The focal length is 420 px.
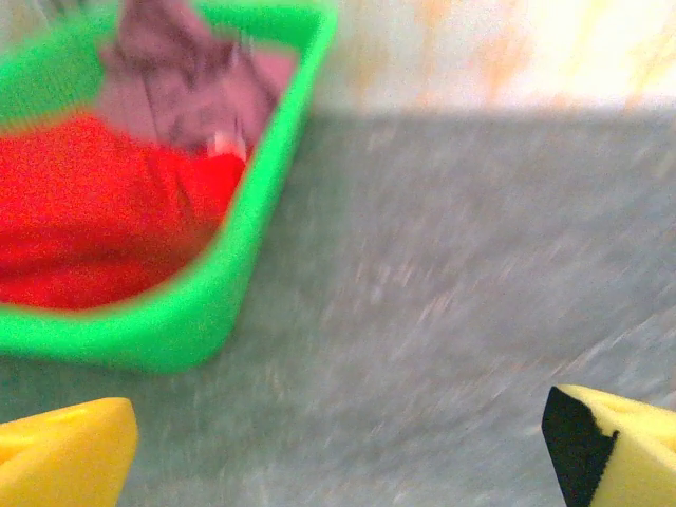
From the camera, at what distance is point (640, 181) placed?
33.0cm

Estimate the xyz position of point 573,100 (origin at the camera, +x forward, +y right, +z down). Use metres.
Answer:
(0.431, 0.251, -0.161)

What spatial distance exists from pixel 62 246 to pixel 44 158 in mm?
67

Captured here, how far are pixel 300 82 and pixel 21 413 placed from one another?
259 mm

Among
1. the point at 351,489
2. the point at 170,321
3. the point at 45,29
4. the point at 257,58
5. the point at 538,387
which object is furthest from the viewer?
the point at 45,29

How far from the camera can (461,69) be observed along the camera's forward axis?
424 mm

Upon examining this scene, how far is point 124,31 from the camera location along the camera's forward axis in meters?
0.392

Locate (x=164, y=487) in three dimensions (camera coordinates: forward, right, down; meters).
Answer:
(0.204, -0.083, 0.115)

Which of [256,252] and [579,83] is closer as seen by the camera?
[256,252]

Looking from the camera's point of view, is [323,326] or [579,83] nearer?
[323,326]

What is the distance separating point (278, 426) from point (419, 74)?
1.219 ft

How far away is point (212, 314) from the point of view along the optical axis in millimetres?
199

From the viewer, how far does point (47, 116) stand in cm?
35.2

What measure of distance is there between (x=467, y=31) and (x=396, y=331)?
31.3 centimetres

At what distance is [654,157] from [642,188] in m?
0.048

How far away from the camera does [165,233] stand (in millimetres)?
231

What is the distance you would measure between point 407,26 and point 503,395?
348mm

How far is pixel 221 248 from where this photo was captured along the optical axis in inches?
6.86

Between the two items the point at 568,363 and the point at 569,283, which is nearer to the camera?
the point at 568,363

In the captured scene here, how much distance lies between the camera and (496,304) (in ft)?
0.859

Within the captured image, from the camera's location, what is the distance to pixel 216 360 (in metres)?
0.249

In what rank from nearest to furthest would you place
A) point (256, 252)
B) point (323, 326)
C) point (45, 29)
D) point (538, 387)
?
point (538, 387), point (323, 326), point (256, 252), point (45, 29)

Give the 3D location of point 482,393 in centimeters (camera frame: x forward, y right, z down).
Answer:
(22.4, 8.1, 7.5)
